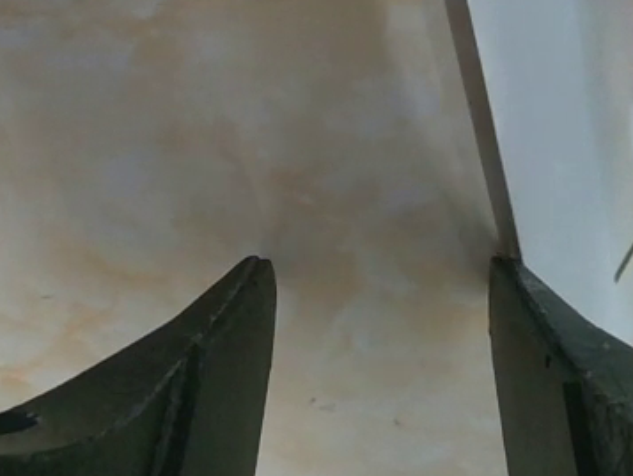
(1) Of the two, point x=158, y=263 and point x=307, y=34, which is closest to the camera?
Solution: point x=307, y=34
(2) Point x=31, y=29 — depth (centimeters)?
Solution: 13
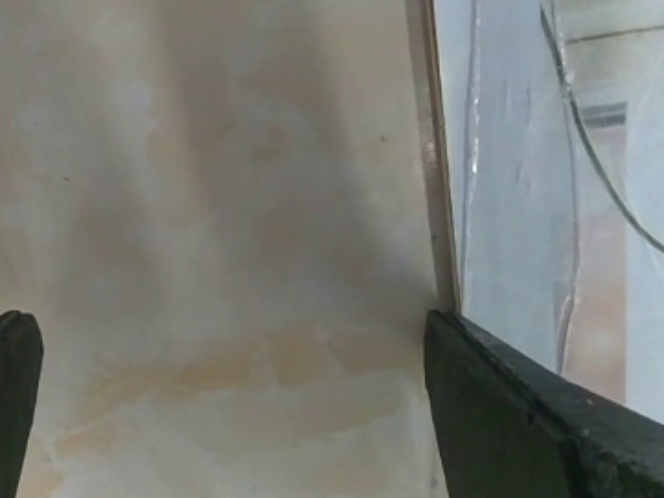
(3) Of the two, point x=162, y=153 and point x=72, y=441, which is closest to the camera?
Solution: point x=162, y=153
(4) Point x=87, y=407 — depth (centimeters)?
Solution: 16
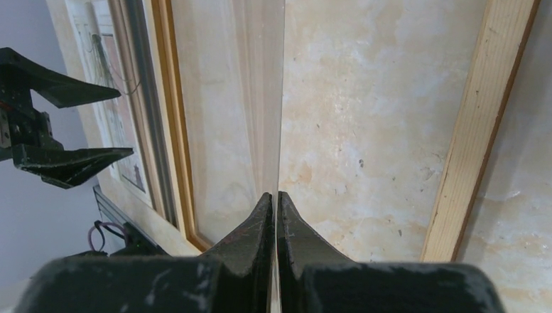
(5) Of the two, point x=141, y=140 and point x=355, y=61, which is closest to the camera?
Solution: point x=355, y=61
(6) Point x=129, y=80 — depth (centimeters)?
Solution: 45
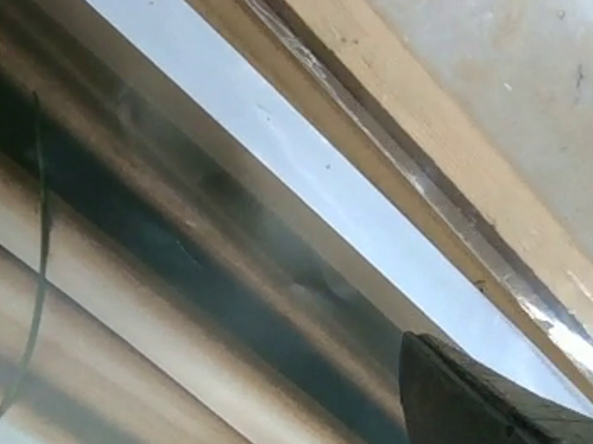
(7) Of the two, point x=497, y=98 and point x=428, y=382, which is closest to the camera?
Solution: point x=428, y=382
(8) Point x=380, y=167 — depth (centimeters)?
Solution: 21
